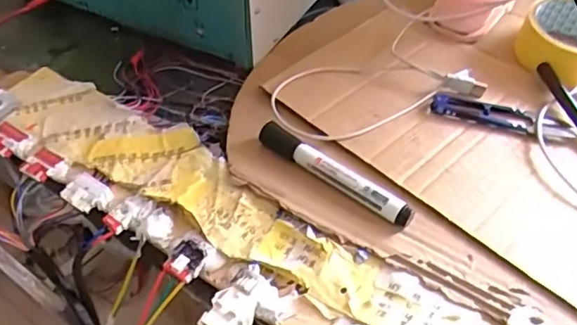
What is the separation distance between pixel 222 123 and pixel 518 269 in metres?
0.255

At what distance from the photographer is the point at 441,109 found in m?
0.462

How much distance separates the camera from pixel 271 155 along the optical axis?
42.8cm

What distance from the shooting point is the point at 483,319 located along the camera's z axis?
0.338 metres

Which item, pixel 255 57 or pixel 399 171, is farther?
pixel 255 57

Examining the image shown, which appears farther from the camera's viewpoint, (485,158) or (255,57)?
(255,57)

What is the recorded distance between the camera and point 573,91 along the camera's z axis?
0.488 meters

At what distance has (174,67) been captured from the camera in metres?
0.533

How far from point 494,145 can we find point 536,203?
0.212 ft

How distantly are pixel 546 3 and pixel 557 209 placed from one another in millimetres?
240

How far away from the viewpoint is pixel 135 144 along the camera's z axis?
43.2 centimetres

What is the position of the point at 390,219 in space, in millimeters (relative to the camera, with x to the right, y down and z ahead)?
(70, 40, 378)

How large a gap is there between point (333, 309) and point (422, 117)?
0.195m

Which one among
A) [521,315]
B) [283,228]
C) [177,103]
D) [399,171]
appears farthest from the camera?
[177,103]

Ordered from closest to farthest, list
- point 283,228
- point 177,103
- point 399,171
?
point 283,228 → point 399,171 → point 177,103

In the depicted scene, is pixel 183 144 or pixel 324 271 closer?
pixel 324 271

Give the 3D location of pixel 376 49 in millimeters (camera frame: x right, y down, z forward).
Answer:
(84, -108, 523)

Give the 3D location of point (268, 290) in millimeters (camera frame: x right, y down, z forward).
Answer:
(-13, 81, 346)

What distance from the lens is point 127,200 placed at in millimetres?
393

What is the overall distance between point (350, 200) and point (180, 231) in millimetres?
123

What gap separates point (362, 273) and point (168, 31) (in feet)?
1.036

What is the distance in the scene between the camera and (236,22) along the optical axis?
19.13 inches

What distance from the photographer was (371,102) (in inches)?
18.57
